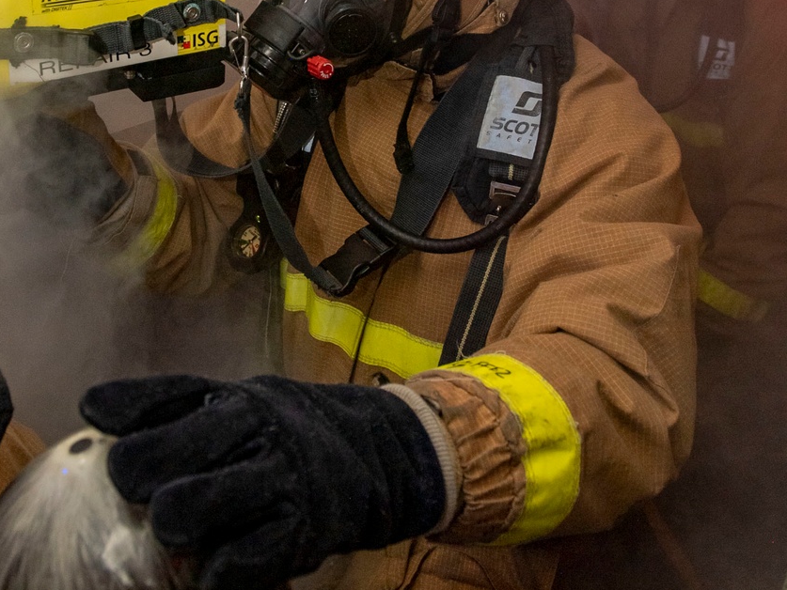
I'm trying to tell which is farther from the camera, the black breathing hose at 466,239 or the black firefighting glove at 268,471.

The black breathing hose.

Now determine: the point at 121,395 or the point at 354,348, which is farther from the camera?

The point at 354,348.

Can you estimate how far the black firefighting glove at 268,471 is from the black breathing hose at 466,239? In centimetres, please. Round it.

38 cm.

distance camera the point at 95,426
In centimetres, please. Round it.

56 cm.

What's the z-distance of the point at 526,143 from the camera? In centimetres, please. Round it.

90 cm.

